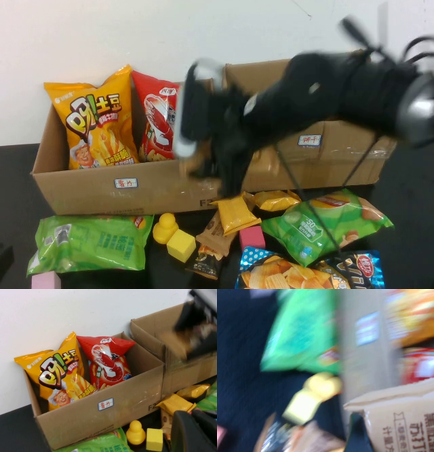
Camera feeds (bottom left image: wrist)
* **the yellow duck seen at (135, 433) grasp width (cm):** 5
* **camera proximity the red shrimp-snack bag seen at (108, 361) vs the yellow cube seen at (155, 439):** yellow cube
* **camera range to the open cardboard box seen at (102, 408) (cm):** 46
